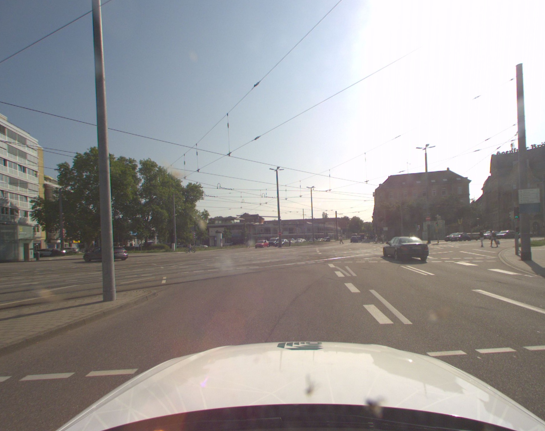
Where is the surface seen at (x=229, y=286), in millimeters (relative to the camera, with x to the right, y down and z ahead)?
(-1384, 2323, 8945)

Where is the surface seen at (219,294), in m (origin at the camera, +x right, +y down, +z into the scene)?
(-1.48, 2.24, 7.79)

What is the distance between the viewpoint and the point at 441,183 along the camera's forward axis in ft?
245

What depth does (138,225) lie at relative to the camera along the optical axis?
5847 cm

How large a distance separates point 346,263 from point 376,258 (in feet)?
12.0

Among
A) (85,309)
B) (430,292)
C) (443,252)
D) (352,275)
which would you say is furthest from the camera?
(443,252)

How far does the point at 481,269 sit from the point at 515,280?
3069mm

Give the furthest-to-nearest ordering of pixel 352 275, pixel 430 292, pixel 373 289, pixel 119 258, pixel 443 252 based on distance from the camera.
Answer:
pixel 119 258 > pixel 443 252 > pixel 352 275 > pixel 373 289 > pixel 430 292

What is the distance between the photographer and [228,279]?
10.5 m

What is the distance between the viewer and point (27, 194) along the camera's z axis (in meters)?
56.2

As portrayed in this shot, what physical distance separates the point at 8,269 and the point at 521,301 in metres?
31.4

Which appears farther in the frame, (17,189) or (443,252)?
(17,189)

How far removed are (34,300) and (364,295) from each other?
29.6ft

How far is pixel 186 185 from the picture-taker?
7483 centimetres

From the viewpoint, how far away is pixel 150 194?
57171 millimetres

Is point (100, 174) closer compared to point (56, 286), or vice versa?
point (100, 174)

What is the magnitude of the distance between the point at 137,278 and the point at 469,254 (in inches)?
819

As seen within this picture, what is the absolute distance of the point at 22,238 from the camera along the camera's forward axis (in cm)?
3526

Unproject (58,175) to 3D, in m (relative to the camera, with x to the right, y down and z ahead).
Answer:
(-40.18, -7.09, 56.34)

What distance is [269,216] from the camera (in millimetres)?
48895

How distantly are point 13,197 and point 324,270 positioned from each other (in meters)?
62.3

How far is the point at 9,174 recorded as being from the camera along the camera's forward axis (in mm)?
52127

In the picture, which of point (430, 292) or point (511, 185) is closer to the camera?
point (430, 292)
